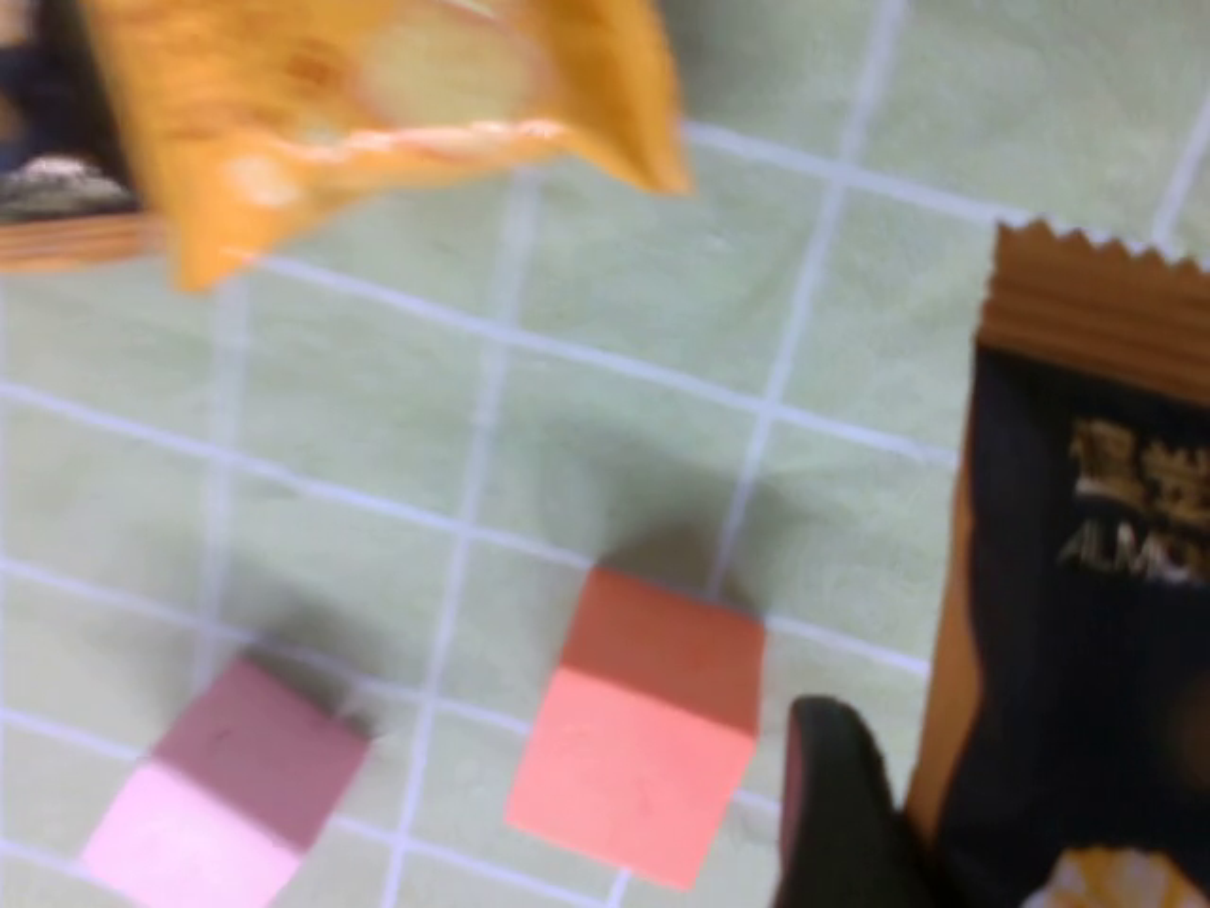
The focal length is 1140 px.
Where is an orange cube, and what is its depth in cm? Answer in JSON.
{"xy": [643, 723], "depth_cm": 18.1}
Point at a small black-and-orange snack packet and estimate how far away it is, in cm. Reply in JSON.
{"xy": [1088, 606], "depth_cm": 8.4}
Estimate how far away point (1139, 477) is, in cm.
9.0
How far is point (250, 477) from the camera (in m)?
0.217
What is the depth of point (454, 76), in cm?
15.9
